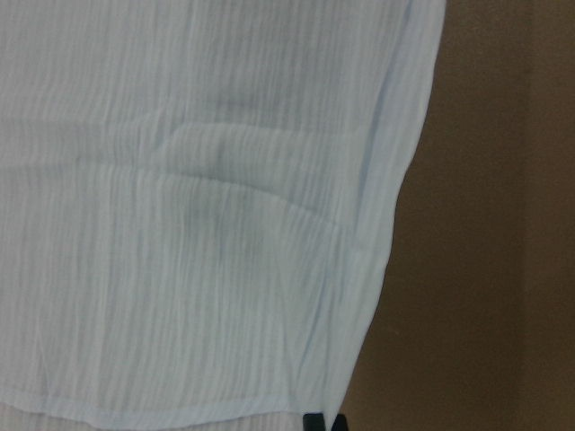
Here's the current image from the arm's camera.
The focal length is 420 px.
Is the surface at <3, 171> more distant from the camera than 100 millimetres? yep
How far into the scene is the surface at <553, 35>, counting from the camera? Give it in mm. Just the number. 179
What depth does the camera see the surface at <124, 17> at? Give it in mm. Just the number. 213
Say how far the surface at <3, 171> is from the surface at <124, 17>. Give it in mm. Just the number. 104
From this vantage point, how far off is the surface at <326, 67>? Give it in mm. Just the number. 195
